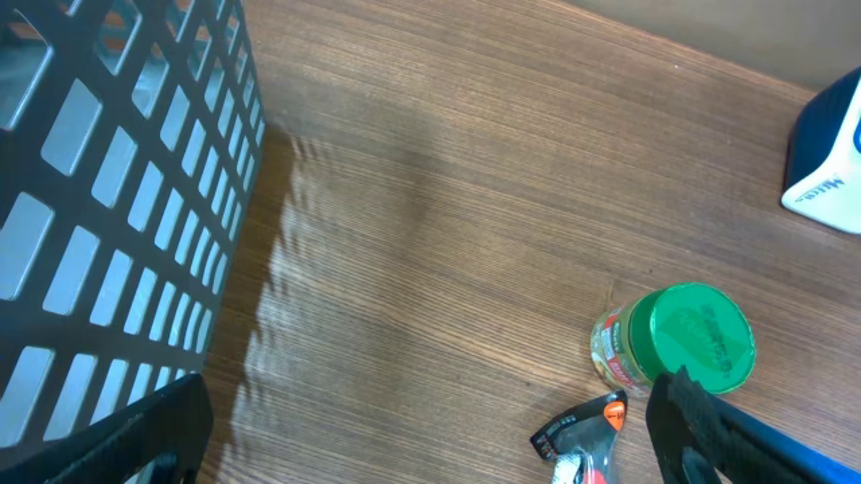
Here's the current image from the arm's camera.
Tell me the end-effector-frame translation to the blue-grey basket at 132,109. left by 0.10 meters, up by 0.05 meters, forward by 0.08 meters
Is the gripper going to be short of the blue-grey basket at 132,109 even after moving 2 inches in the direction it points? yep
